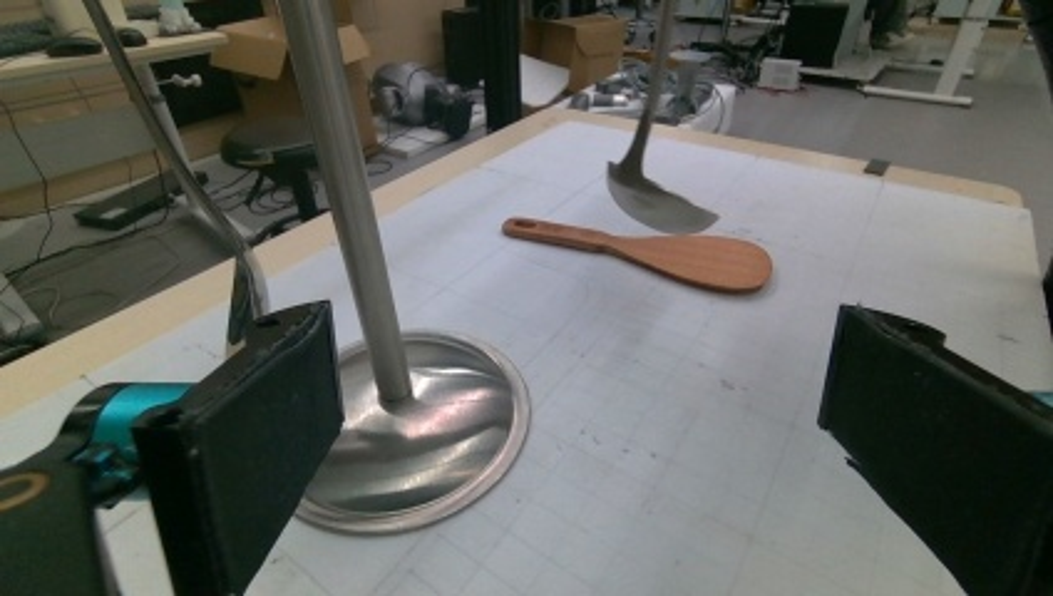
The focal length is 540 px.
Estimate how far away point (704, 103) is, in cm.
220.8
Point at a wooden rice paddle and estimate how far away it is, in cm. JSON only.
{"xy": [718, 264], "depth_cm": 41.7}
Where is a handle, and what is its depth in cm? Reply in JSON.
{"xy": [525, 229], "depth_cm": 46.6}
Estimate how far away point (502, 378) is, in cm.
32.8
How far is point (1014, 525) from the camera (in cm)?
5.5
